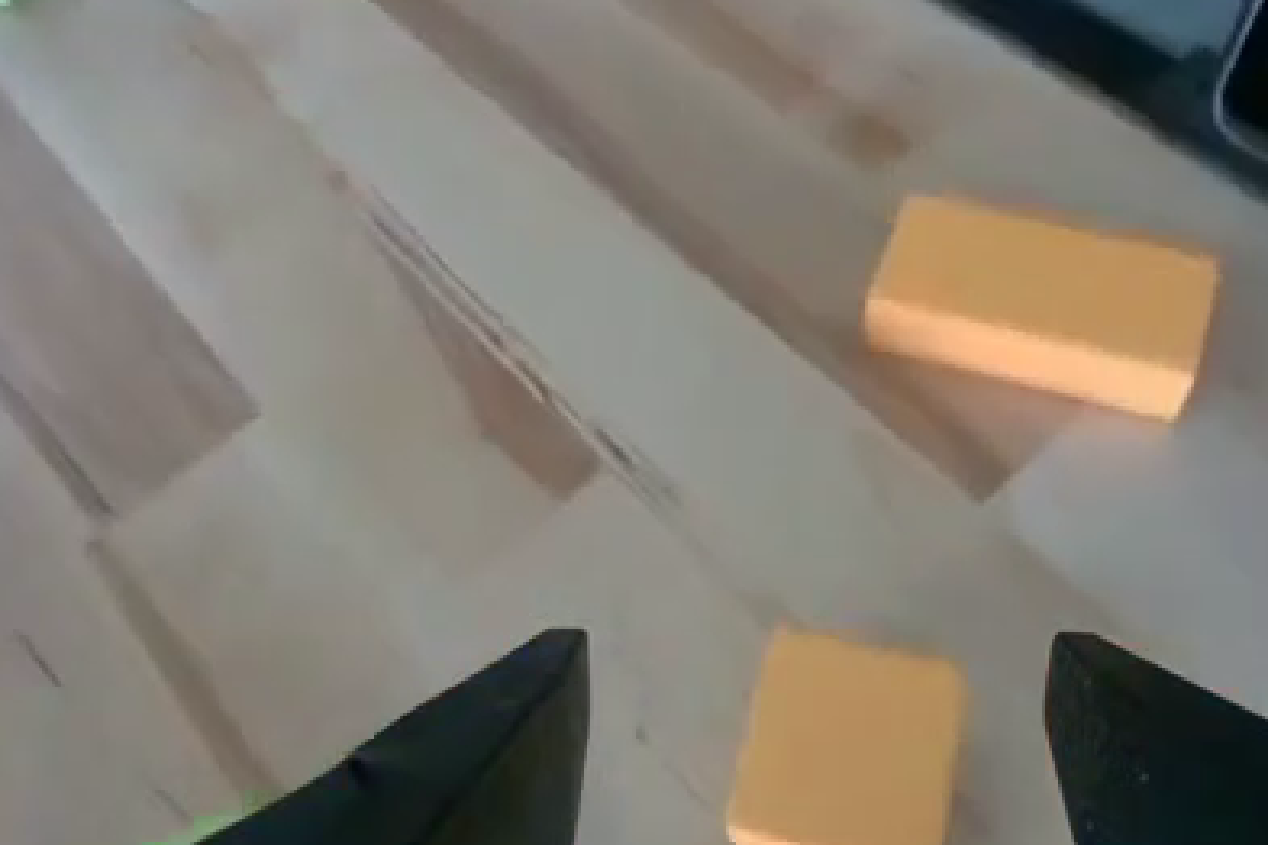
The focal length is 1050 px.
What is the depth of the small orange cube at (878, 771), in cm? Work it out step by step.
Actual span ≈ 2.9 cm
Edges: (744, 745), (952, 786)
Apparent span = sqrt((952 - 744)^2 + (786 - 745)^2) = 212 px
Depth = focal length * actual span / apparent span = 1050 * 2.9 / 212 = 14.4 cm
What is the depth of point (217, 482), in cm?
21.1
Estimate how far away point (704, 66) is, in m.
0.250
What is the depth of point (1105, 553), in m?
0.184
